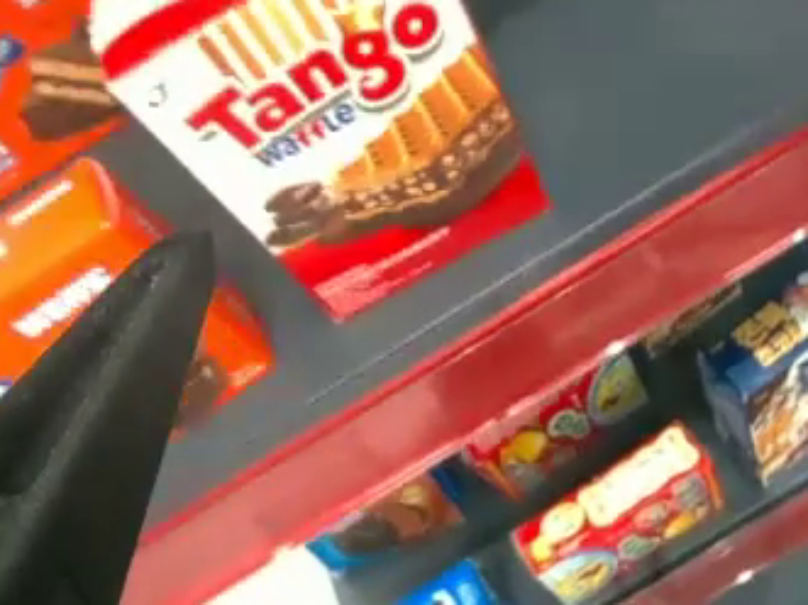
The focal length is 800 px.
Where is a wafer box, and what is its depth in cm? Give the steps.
Location: (291, 50)
Edge pixels: (190, 168), (466, 17)
Size in pixels = √((466 - 190)² + (168 - 17)²) = 315 px
Physical size ≈ 9.3 cm
Distance = focal length · physical size / size in pixels = 800 · 9.3 / 315 = 23.6 cm
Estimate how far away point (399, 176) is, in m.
0.27
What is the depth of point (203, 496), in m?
0.30
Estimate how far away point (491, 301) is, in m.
0.30
